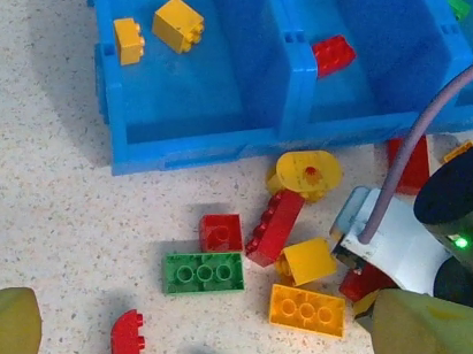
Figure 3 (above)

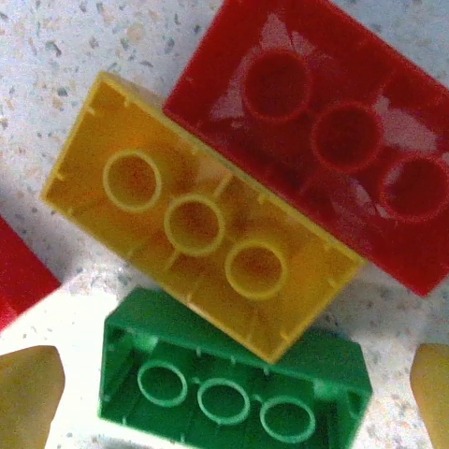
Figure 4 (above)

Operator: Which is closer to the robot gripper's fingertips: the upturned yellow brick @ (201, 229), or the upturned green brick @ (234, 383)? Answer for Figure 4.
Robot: the upturned green brick
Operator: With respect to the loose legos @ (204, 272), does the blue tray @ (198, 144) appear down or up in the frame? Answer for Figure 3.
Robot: up
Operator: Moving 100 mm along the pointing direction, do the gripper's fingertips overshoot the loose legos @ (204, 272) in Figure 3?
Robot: no
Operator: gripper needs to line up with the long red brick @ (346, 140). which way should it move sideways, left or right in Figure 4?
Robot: right
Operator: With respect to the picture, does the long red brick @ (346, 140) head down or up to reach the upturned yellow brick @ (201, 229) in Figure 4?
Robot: down
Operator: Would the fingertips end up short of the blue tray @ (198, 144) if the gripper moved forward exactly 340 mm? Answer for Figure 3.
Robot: no
